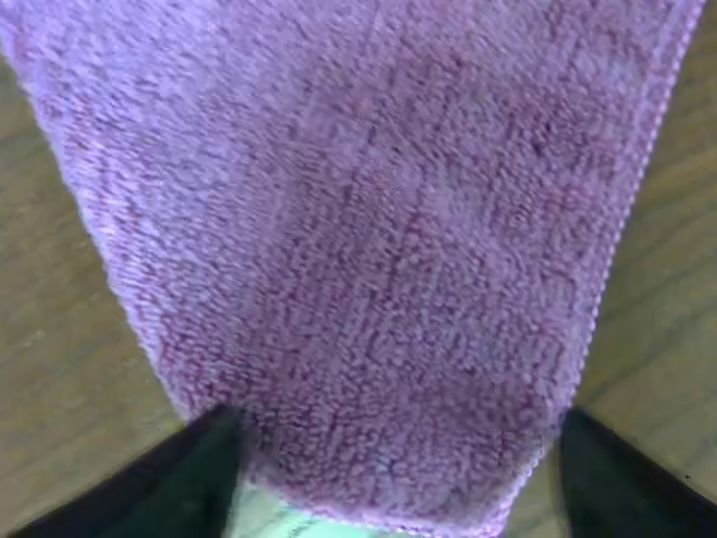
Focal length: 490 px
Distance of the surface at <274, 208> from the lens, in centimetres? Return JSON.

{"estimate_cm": 10.0}

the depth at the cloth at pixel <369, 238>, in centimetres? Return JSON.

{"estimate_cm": 9.9}

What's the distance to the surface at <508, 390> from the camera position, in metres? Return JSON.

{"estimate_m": 0.096}

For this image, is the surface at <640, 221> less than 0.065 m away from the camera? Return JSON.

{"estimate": false}

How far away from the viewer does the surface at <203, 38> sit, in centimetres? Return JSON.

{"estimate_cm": 10.0}

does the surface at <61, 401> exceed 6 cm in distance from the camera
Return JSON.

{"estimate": true}

